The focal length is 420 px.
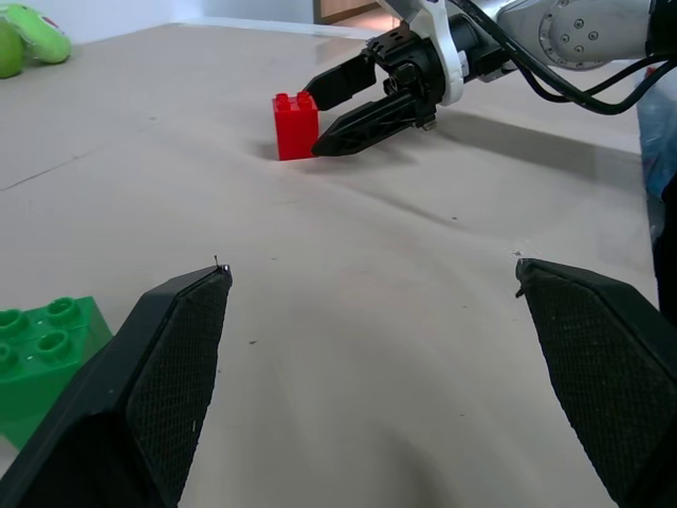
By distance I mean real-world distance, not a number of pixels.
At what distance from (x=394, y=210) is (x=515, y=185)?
8.8cm

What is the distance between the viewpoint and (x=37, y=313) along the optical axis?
136mm

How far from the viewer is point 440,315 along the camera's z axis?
182mm

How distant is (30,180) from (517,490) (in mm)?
343

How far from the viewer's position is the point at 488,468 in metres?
0.13

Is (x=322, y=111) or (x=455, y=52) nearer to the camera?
(x=455, y=52)

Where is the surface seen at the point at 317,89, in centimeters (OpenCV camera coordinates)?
(-1.8, -13.0, 32.5)

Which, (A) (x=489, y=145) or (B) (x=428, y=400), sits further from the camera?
(A) (x=489, y=145)

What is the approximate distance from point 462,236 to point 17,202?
0.28 metres

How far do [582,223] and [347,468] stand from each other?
0.19 metres

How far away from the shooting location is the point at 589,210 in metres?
0.25

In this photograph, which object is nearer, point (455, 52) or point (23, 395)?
point (23, 395)

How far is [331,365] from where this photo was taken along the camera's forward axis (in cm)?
16.1

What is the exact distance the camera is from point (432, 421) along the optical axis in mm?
142

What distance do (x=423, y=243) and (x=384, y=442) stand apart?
0.373 ft

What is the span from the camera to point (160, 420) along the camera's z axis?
2.49 inches

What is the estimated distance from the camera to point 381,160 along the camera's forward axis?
0.985 ft

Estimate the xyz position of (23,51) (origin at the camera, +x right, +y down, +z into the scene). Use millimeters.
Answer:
(-391, -252, 503)

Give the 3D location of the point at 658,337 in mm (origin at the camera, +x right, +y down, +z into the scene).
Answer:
(49, 13, 63)

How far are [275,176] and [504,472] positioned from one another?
219 millimetres

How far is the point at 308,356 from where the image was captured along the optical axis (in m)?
0.17

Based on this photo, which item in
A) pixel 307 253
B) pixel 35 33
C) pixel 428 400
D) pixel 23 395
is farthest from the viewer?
pixel 35 33

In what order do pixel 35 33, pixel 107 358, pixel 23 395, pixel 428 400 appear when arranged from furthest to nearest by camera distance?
1. pixel 35 33
2. pixel 428 400
3. pixel 23 395
4. pixel 107 358
